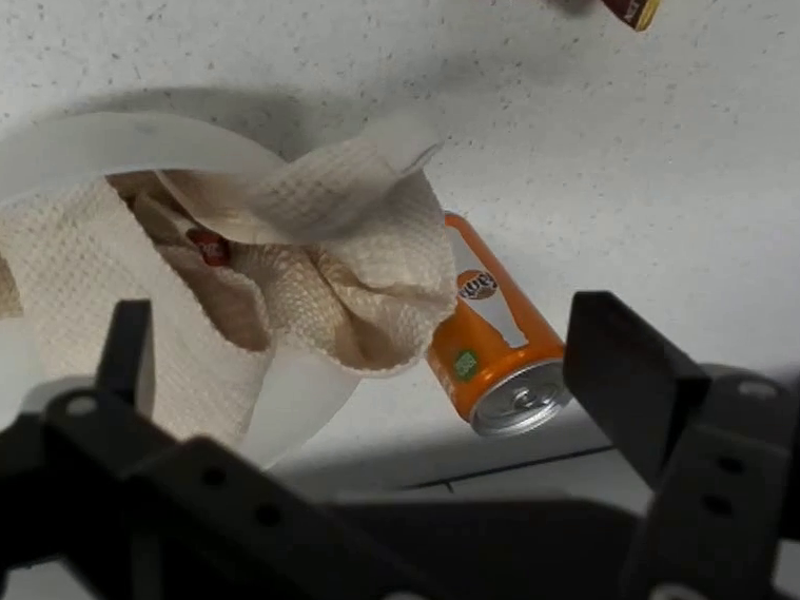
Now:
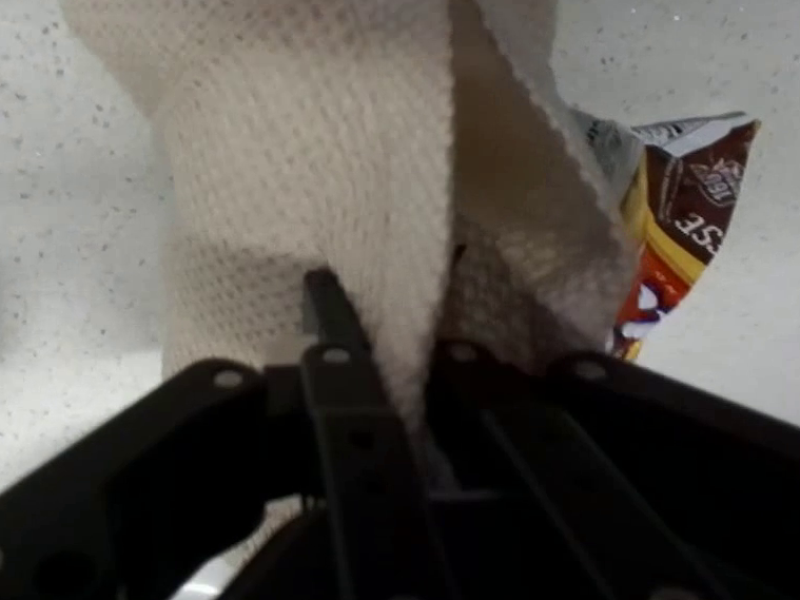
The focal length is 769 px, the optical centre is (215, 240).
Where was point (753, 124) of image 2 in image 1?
out of view
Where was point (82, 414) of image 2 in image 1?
[4, 92]
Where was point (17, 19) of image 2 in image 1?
out of view
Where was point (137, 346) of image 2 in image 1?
out of view
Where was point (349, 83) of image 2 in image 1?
out of view
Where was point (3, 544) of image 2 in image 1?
on the gripper
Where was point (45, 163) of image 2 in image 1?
out of view
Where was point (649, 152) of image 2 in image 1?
out of view
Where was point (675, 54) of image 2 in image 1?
out of view
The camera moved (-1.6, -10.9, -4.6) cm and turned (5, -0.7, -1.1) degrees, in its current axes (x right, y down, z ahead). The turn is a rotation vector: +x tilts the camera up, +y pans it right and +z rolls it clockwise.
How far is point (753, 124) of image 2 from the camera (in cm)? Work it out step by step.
Same point in image 1: out of view, so can't triangulate
Depth by eye ≈ 32.7 cm
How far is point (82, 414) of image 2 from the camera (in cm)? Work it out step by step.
Same point in image 1: (4, 92)
Lens distortion: small
Corrected for the turn = (4, 92) rotated by (-5, 0.7, 1.1) degrees = (19, 157)
Disparity in y = 157 − 414 = -257 px
Pixels from centre = 157 − 240 = -83 px
Depth = (focal length × move down − pixels from centre × move ahead) ÷ disparity = (769 × (-10.9) − (-83) × (-4.6)) ÷ (-257) = (-8382.1 − 381.8) ÷ (-257) = -8763.9 ÷ (-257) = 34.1 cm
